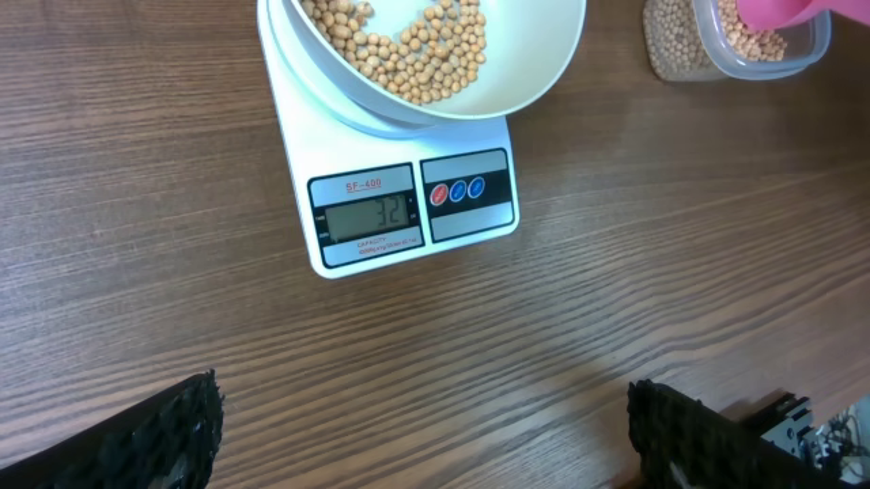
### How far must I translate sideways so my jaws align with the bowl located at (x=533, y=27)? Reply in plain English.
The side offset from the fingertips to the bowl located at (x=533, y=27) works out to 0.058 m right.

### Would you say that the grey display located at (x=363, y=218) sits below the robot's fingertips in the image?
No.

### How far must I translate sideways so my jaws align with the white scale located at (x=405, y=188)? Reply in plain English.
The side offset from the fingertips to the white scale located at (x=405, y=188) works out to 0.020 m left.

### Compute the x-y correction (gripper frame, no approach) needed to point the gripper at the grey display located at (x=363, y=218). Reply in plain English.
The in-plane displacement from the gripper axis to the grey display located at (x=363, y=218) amounts to 0.045 m left and 0.033 m down.

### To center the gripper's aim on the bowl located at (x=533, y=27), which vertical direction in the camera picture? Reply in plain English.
For the fingers to point right at the bowl located at (x=533, y=27), the wrist-cam view says move up.

